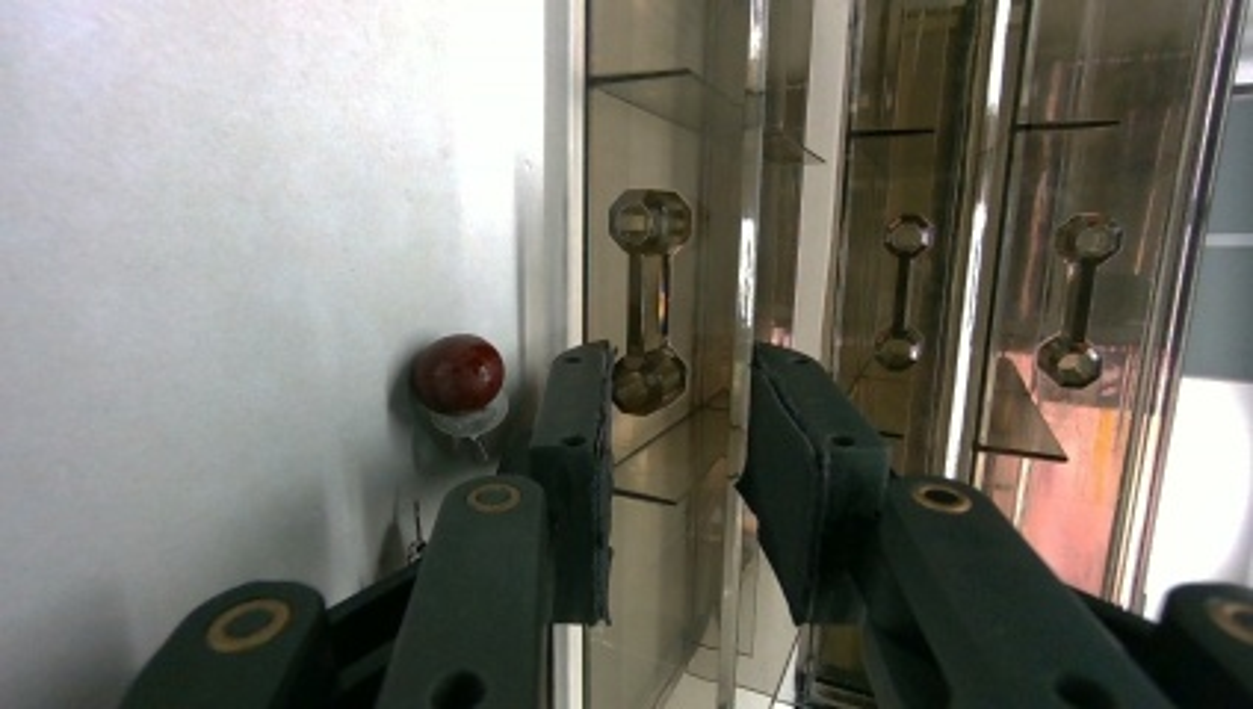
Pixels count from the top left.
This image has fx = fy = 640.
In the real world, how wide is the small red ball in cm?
1.1 centimetres.
